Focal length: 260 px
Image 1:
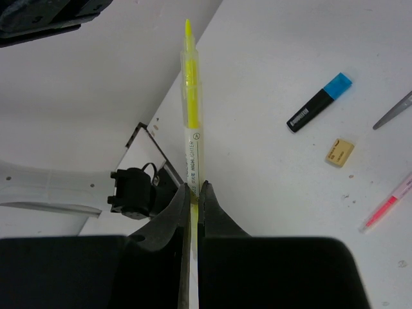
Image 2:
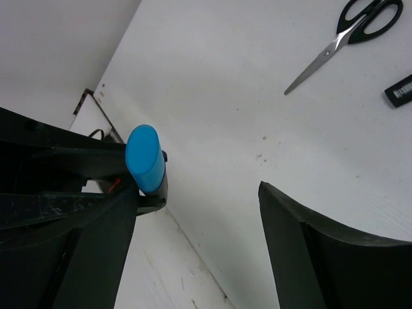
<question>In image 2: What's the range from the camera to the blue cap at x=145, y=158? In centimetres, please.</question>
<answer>11.9 centimetres.</answer>
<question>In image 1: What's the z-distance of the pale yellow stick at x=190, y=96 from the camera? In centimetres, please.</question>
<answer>11.3 centimetres.</answer>
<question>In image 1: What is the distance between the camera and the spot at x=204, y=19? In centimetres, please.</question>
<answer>69.9 centimetres.</answer>
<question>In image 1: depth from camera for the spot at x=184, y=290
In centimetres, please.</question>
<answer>7.1 centimetres.</answer>
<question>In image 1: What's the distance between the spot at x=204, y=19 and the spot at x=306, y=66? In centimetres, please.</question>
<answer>40.1 centimetres.</answer>
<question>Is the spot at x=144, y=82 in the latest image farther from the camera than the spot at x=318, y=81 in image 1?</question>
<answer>Yes.</answer>
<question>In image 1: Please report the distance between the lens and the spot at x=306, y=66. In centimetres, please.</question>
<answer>42.1 centimetres.</answer>
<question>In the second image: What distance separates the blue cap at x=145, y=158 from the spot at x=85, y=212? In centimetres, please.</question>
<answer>3.5 centimetres.</answer>
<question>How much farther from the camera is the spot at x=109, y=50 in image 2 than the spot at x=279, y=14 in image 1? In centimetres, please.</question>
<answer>21.9 centimetres.</answer>
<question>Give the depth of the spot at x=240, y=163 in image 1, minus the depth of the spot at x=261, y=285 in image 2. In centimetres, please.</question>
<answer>13.3 centimetres.</answer>
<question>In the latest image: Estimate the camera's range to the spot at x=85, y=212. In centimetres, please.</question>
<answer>9.8 centimetres.</answer>
